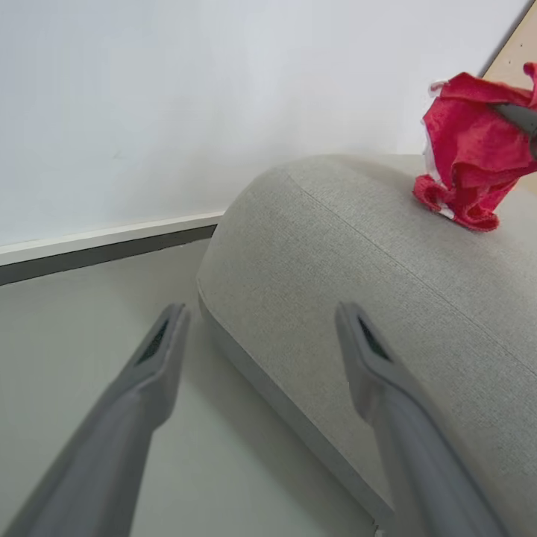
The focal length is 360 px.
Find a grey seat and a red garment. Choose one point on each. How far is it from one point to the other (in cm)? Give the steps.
Grey seat: at (497, 306), depth ≈ 36.1 cm
Red garment: at (480, 144), depth ≈ 39.5 cm
Gap across the image ≈ 17.9 cm
Depth gap = 39.5 − 36.1 = 3.4 cm
Distance = √(gap across the image² + depth gap²) = √(17.9² + 3.4²) = 18.2 cm
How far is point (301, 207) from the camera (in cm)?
44.0
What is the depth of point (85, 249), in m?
0.61
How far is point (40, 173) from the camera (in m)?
0.48
